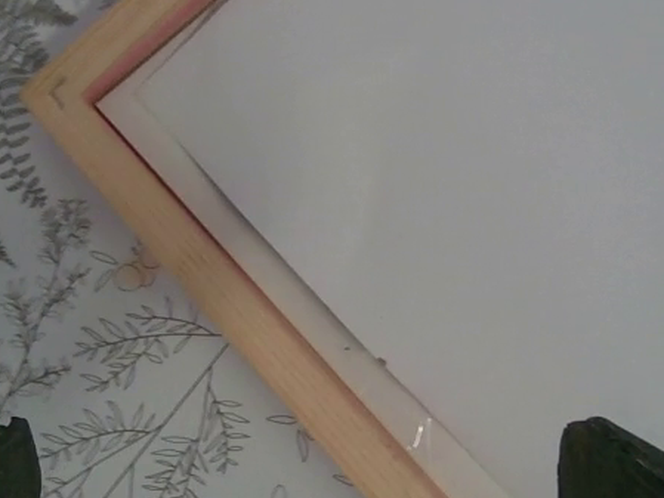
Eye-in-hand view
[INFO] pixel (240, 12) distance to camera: 8.3 in
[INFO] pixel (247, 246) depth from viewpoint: 8.2 in
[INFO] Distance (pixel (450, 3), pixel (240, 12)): 2.8 in
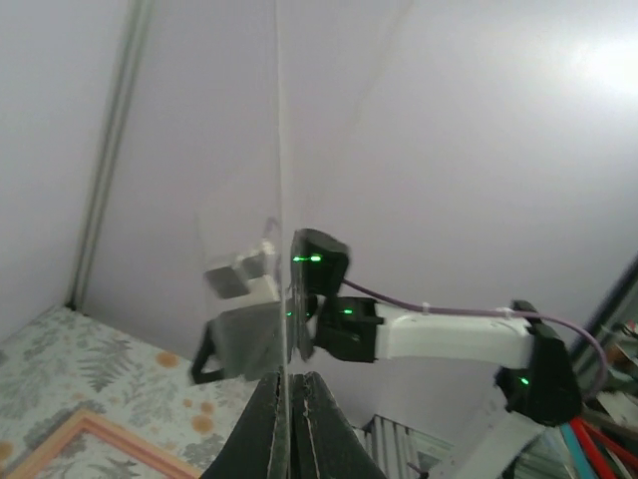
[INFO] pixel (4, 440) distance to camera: 23.1 in
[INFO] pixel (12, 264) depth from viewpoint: 26.7 in
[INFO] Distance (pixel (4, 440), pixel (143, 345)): 12.3 in
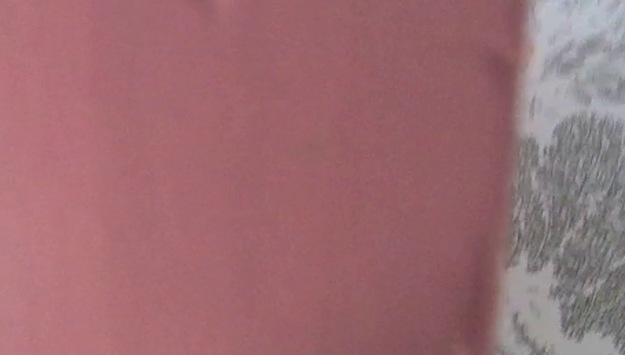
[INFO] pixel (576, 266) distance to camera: 11.4 in
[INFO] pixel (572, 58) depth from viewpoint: 12.8 in
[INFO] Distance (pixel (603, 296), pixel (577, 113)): 3.6 in
